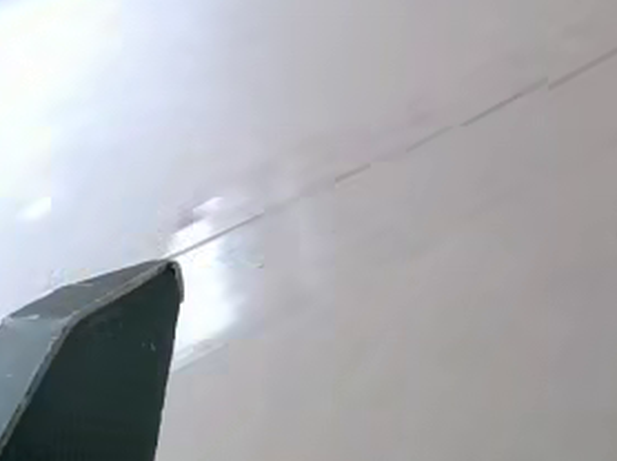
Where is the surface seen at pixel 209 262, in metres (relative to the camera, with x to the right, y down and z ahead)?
(-0.025, 0.008, 0.233)

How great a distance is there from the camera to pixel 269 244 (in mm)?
234

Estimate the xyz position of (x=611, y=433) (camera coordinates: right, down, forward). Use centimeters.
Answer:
(5.9, 3.9, 16.4)

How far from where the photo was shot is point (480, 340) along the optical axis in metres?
0.191

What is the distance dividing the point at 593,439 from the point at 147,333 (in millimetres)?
104

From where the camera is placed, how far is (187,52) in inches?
13.06

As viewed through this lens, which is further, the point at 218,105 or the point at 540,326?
the point at 218,105

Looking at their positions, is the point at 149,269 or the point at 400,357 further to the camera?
the point at 400,357

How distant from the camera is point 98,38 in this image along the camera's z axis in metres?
0.355

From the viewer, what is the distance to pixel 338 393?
0.188m

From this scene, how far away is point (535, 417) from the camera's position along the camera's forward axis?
171 mm

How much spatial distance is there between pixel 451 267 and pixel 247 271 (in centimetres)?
5.2

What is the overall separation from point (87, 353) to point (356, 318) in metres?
0.130

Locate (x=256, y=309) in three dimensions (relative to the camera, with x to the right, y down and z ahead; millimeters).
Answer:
(-12, 19, 215)

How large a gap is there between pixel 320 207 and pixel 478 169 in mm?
45

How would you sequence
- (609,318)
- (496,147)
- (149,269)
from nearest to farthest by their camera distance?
(149,269) → (609,318) → (496,147)

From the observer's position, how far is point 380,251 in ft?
0.727

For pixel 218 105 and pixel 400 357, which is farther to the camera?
pixel 218 105

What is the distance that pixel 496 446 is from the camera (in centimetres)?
16.8

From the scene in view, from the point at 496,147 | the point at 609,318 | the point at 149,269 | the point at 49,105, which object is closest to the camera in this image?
the point at 149,269

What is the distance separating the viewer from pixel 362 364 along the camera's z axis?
193 millimetres

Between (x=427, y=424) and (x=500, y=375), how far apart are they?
0.019 meters

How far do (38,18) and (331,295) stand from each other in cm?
22.9
